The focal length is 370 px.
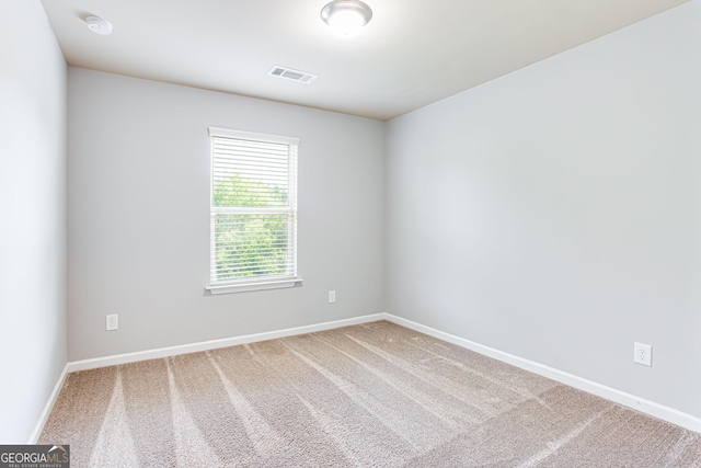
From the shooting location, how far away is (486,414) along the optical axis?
2.33 metres

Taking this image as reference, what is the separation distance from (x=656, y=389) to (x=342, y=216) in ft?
10.1

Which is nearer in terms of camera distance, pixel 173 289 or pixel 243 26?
pixel 243 26

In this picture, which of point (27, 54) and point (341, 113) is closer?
point (27, 54)

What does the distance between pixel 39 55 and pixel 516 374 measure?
386 centimetres

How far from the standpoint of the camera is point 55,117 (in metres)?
2.52

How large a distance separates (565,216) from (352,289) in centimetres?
242

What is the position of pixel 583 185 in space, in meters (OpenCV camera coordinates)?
(1.67, -0.35, 2.66)

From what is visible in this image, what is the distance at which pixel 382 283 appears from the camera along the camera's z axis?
464cm

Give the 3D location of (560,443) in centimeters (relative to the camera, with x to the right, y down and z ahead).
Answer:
(115, 115, 203)

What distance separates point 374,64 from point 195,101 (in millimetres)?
1709

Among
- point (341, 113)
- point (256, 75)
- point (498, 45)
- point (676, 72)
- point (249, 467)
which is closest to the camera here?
point (249, 467)

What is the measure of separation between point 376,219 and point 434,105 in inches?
57.8

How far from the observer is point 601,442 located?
80.1 inches

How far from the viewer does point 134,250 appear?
3199 mm

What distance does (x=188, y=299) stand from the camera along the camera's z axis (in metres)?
3.45

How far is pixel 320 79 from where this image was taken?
3.24 m

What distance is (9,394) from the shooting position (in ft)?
5.28

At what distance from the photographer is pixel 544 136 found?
2.89 meters

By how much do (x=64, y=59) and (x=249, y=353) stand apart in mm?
2788

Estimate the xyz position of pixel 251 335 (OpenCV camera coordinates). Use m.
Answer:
(-1.00, 1.03, 3.73)

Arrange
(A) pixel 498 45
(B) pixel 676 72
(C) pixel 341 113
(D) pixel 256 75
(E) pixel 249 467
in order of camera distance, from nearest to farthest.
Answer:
(E) pixel 249 467 < (B) pixel 676 72 < (A) pixel 498 45 < (D) pixel 256 75 < (C) pixel 341 113

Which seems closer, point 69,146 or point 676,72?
point 676,72
